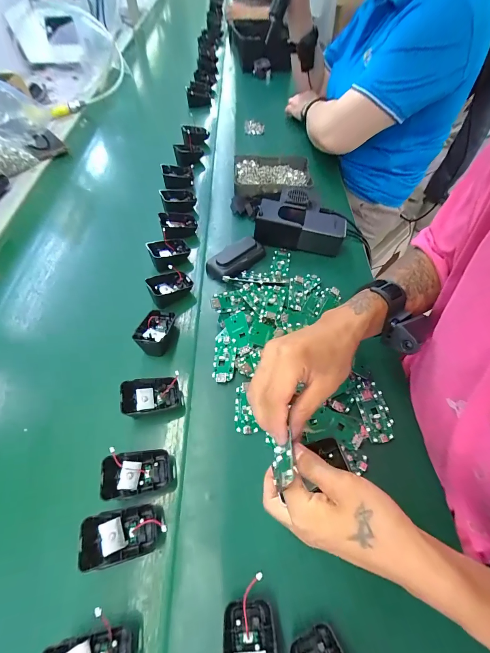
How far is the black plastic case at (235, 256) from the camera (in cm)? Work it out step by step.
Edges: (207, 274), (261, 245)
Actual size ≈ 10.8 cm
Apparent size = √((261 - 207)² + (274 - 245)²) = 61 px
Focal length ≈ 290 px
Depth = focal length × actual size / apparent size = 290 × 10.8 / 61 = 51.3 cm
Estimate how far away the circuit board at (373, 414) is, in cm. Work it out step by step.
Edges: (359, 377), (386, 443)
Actual size ≈ 9.1 cm
Apparent size = √((386 - 359)² + (443 - 377)²) = 71 px
Depth = focal length × actual size / apparent size = 290 × 9.1 / 71 = 37.2 cm
